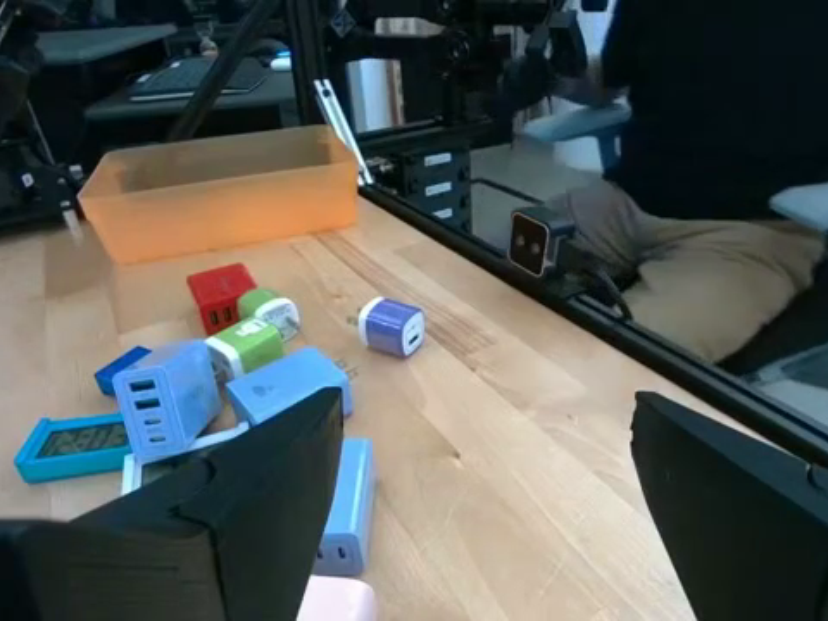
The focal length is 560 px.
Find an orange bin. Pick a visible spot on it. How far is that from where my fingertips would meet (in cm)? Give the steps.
Where the fingertips would meet: at (484, 414), depth ≈ 11.0 cm
Orange bin: at (213, 195), depth ≈ 51.2 cm
Forward = object depth - fingertip depth = 51.2 - 11.0 = 40.2 cm
Right of the fingertips ≈ -21.2 cm
Down from the fingertips ≈ -13.0 cm
Distance = √(forward² + right² + down²) = √(40.2² + (-21.2)² + (-13.0)²) = 47.3 cm
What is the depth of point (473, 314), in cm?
41.6
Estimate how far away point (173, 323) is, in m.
0.425
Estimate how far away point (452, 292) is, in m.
0.447
